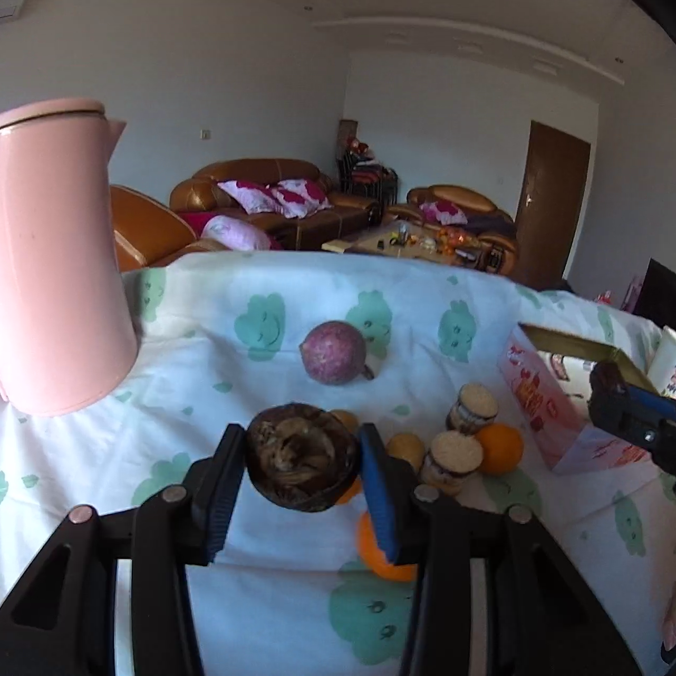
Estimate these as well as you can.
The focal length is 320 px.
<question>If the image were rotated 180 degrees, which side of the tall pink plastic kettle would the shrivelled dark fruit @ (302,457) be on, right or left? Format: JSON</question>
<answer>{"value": "left"}</answer>
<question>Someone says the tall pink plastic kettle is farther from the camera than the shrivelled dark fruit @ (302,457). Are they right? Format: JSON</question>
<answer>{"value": "yes"}</answer>
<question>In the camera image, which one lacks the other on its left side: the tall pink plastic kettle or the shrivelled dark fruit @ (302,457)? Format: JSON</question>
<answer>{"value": "the tall pink plastic kettle"}</answer>
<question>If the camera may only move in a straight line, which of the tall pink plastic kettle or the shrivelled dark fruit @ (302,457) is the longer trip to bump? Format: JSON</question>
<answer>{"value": "the tall pink plastic kettle"}</answer>
